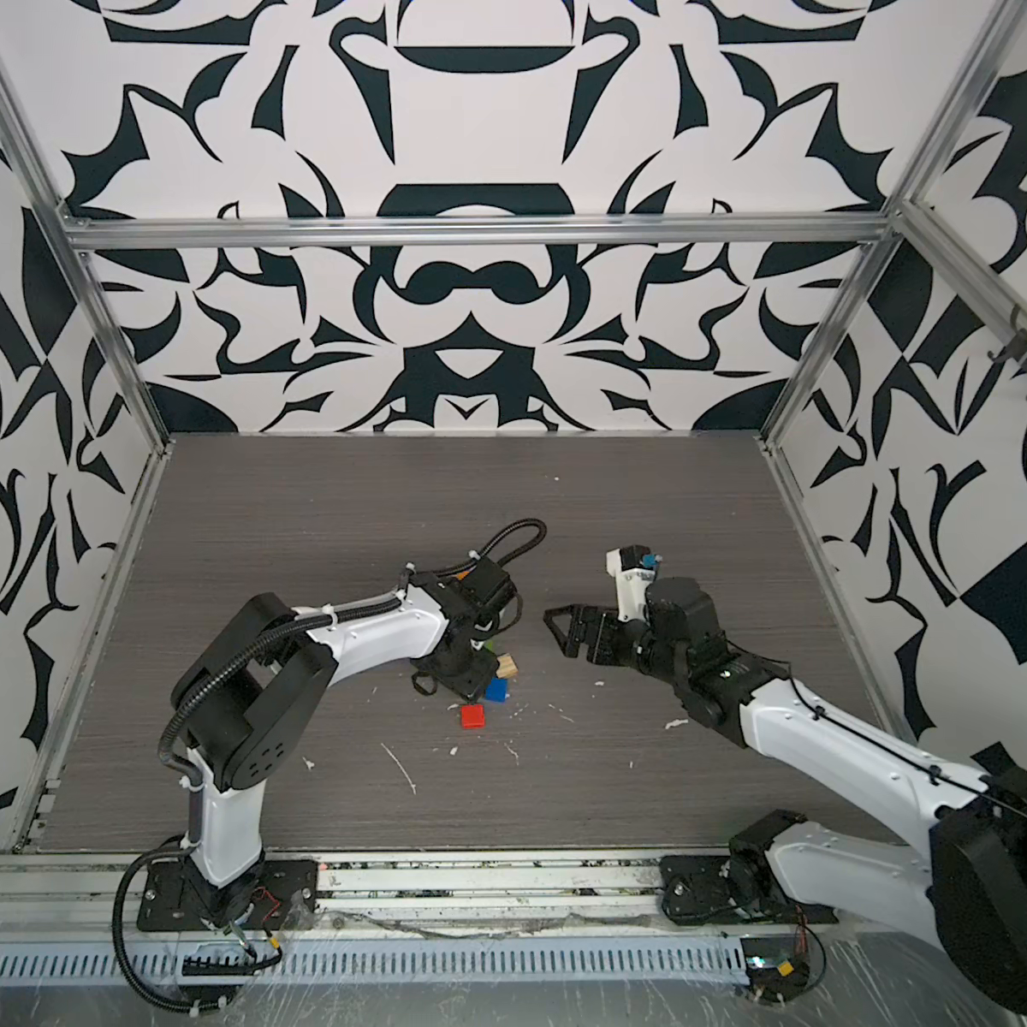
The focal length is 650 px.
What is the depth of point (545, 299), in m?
1.069
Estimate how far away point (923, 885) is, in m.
0.492
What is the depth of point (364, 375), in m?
1.180
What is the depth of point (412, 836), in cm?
80.5
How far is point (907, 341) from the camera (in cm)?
92.8
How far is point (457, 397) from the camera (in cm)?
122.0
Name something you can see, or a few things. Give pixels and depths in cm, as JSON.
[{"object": "small green circuit board", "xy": [777, 969], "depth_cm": 71.5}, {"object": "white cable duct", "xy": [615, 960], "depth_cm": 71.5}]
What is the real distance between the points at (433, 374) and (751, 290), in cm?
54.4
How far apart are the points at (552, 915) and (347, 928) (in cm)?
23.4
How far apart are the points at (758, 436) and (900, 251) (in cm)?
40.1
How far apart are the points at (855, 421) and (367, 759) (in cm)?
91.8
